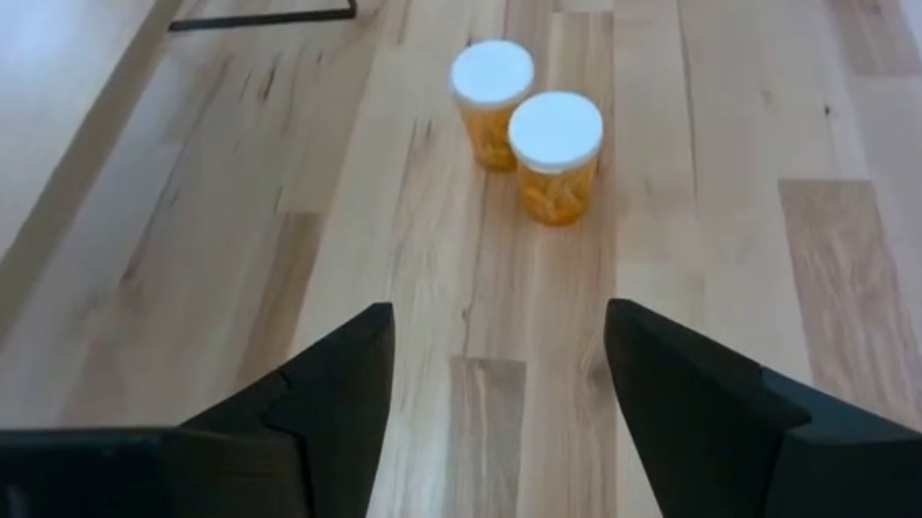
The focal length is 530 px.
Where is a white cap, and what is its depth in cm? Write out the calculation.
Pixel: (555, 122)
Edge pixels: (509, 132), (602, 132)
Apparent size = 602 - 509 = 93 px
Physical size: about 4.4 cm
Depth = focal length * physical size / apparent size = 530 * 4.4 / 93 = 25.1 cm
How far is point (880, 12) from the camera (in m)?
0.34
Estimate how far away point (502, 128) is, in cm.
29.3
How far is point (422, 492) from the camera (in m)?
0.25
